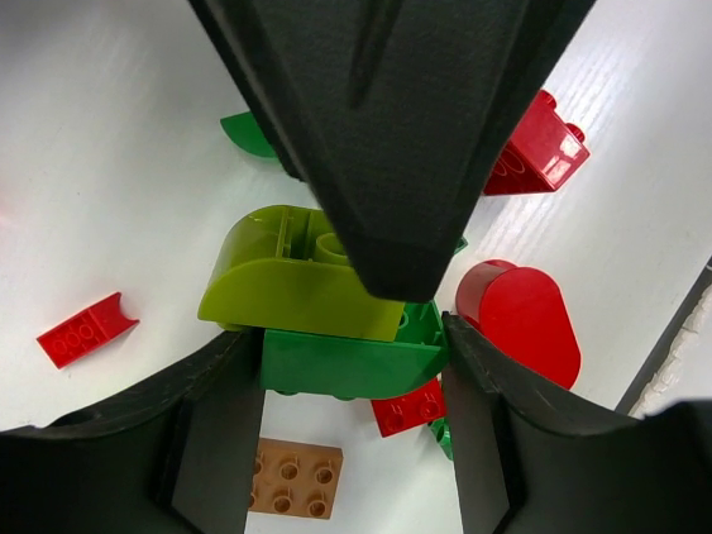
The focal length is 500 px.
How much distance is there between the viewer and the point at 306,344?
122 millimetres

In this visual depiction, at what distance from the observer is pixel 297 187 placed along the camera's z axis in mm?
220

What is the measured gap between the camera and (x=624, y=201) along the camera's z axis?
0.239 metres

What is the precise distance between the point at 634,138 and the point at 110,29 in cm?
24.1

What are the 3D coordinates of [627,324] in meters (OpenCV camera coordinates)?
(0.140, 0.030, 0.247)

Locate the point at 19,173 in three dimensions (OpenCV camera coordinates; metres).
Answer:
(-0.137, -0.038, 0.207)

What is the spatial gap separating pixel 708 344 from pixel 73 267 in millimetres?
307

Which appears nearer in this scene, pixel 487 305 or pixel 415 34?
pixel 415 34

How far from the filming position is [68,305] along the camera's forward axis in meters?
0.215

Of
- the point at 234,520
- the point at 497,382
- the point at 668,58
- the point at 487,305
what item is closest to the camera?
the point at 497,382

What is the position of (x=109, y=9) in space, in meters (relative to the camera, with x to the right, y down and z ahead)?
(-0.100, -0.105, 0.204)

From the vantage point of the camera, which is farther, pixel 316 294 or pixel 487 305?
pixel 487 305

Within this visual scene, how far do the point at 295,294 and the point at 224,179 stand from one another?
0.119 meters

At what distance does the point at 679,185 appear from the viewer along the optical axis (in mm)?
241

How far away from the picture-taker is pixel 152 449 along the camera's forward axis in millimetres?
72

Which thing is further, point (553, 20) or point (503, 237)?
point (503, 237)

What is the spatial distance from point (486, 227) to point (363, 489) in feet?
0.458

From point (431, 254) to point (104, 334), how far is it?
0.169 m

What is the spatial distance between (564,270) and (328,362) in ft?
0.526

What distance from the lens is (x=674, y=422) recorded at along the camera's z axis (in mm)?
38

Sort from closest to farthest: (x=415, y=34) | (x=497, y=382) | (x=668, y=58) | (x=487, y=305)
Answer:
(x=415, y=34), (x=497, y=382), (x=487, y=305), (x=668, y=58)

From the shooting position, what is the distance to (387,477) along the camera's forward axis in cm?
24.1

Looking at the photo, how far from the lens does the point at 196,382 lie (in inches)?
3.68
